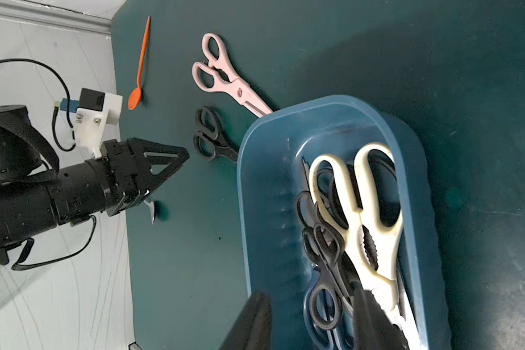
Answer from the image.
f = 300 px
Q: I need to line up with the blue storage box located at column 243, row 204. How far sideways? I need it in meters. Leave out the unit. Count right as positive.
A: -0.052
Q: What's the approach distance from the fingertips to the blue storage box located at column 243, row 204? I need it in meters. Leave out the unit.
A: 0.162
